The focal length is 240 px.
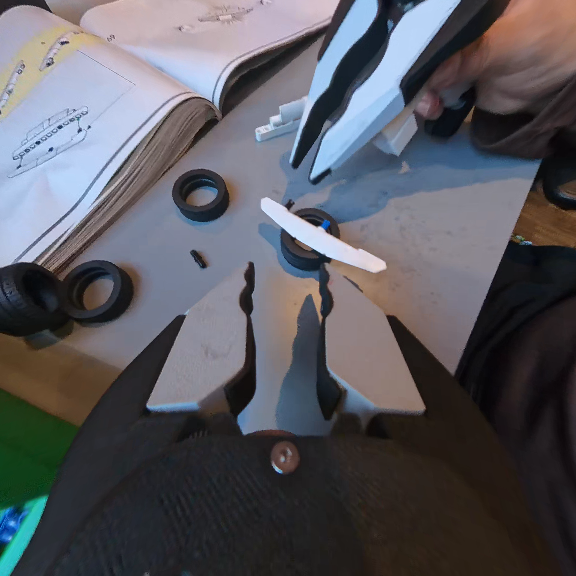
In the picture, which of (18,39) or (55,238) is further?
(18,39)

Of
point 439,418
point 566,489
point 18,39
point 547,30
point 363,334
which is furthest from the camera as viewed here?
point 18,39

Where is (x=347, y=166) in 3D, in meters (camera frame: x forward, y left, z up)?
(0.220, -0.054, 0.111)

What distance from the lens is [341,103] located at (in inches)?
6.57

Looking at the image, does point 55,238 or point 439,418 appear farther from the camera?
point 55,238

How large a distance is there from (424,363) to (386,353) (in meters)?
0.011

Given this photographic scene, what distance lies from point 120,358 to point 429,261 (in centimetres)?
23.9

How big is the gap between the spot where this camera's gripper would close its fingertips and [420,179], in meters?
0.159

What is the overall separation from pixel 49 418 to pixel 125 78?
252 millimetres

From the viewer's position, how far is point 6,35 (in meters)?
0.207

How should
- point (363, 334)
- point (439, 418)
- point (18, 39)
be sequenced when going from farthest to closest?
point (18, 39), point (363, 334), point (439, 418)

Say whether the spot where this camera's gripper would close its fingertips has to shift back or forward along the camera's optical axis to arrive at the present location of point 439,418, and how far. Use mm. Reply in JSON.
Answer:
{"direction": "back", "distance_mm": 92}

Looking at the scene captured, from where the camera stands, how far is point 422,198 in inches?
8.32

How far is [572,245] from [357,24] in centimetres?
136.4

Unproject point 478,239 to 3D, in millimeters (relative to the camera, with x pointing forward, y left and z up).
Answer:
(200, -158, 40)

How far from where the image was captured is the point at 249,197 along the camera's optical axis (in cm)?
20.8

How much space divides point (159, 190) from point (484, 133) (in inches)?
11.47

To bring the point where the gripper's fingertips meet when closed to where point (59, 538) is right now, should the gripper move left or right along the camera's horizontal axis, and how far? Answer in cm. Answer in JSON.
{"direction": "left", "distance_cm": 4.0}

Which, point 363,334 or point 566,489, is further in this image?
point 566,489

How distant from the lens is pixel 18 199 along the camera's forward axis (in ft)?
0.565

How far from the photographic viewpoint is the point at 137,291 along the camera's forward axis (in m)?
0.180

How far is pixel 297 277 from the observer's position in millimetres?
187

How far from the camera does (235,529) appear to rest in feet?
0.134

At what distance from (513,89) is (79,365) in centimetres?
34.9

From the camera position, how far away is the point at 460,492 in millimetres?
46

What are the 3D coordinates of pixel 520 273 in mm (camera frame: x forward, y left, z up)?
(278, -267, 17)

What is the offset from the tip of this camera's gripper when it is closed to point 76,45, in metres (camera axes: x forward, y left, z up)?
(0.051, 0.178, 0.189)
